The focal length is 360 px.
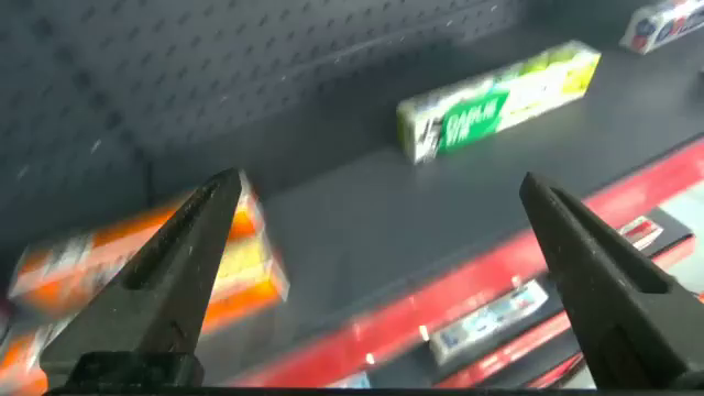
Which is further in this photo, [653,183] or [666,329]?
[653,183]

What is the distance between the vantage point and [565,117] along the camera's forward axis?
0.397 metres

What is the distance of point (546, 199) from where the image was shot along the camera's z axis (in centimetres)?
11.0

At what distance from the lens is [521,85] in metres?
0.361

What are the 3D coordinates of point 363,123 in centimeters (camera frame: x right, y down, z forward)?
(1.4, -9.1, 41.6)

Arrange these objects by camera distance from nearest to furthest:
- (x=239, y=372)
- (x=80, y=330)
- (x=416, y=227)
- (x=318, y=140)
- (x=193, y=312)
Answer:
(x=80, y=330) → (x=193, y=312) → (x=239, y=372) → (x=416, y=227) → (x=318, y=140)

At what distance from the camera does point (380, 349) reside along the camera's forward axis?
0.284 metres

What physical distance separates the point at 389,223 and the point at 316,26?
0.248m

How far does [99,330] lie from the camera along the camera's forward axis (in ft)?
0.224

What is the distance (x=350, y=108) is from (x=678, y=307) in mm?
393

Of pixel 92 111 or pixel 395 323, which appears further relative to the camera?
pixel 92 111

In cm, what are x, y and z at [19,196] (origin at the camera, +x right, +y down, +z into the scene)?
(-34.7, -0.7, 37.1)

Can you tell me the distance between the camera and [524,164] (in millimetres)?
360

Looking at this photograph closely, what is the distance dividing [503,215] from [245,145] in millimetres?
283

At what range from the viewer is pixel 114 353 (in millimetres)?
64

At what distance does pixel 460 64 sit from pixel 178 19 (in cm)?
34.0

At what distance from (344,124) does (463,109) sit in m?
0.135

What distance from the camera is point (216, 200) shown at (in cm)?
10.7

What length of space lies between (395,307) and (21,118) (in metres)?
0.389

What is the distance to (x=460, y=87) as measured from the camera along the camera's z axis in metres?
0.362

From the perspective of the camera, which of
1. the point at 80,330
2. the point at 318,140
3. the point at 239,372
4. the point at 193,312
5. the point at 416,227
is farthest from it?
the point at 318,140

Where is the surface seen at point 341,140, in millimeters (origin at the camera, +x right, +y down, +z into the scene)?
(-11, -70, 402)

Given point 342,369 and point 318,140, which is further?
point 318,140
